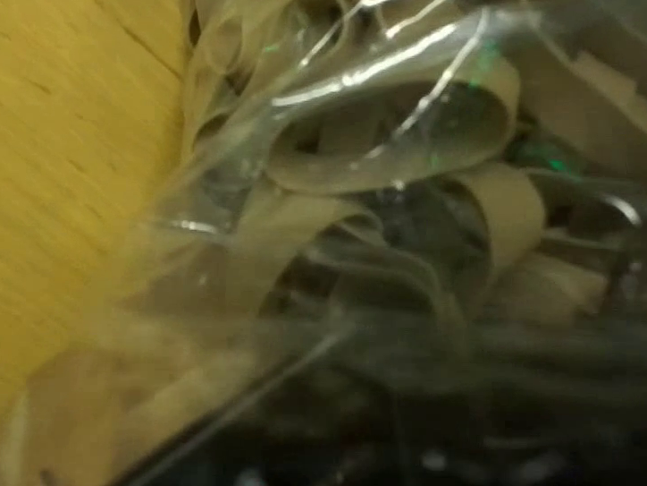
From the viewpoint of this photo, pixel x=138, y=39 is 20.9 centimetres away.
From the viewpoint of this photo, pixel x=152, y=126 is 22.0 centimetres away.
From the viewpoint of this photo, pixel x=25, y=83 is 20.5 centimetres away.
